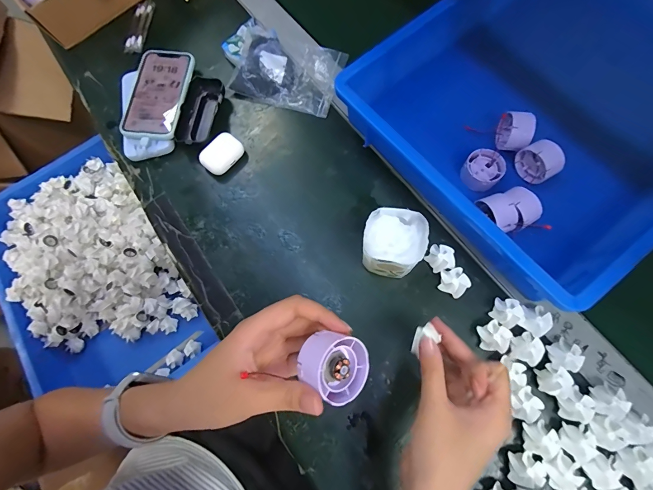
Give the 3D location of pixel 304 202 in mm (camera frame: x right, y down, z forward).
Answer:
(-30, -57, 433)

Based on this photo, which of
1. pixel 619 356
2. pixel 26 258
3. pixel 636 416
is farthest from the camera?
pixel 26 258

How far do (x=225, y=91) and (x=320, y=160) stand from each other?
0.599 feet

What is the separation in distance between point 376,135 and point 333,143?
6.5 centimetres

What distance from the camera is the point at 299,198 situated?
0.435 meters

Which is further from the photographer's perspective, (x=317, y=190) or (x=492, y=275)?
(x=317, y=190)

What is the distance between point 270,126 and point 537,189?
37.4cm

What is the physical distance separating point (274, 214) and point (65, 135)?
1.110m

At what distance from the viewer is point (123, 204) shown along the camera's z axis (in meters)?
0.678

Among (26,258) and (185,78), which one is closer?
(185,78)

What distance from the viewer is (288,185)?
445 millimetres

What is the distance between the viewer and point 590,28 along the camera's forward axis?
552mm

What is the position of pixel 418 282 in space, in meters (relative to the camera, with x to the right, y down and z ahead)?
(0.113, 0.045, 0.389)

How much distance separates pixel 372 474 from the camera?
1.126 ft

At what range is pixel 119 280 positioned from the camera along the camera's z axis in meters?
0.622

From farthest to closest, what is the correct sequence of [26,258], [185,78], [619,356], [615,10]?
[26,258] → [615,10] → [185,78] → [619,356]

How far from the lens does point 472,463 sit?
0.242 m

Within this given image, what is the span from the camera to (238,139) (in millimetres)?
468

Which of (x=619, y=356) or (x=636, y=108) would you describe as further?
(x=636, y=108)

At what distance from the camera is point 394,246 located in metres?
0.350

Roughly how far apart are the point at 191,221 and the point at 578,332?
1.618ft

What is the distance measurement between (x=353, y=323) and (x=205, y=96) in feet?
1.329

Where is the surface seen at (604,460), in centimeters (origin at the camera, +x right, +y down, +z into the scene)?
(26.6, 20.6, 30.6)
